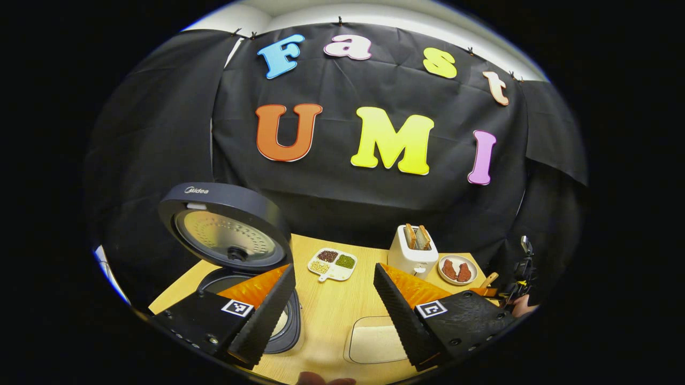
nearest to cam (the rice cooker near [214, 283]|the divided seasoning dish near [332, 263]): the rice cooker
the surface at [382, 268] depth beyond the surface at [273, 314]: 5.3 cm
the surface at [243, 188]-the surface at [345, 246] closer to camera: the surface at [243, 188]
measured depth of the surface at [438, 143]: 62.9 cm
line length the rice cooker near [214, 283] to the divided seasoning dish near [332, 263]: 38.7 cm
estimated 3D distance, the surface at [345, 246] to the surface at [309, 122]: 60.2 cm
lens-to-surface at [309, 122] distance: 64.6 cm
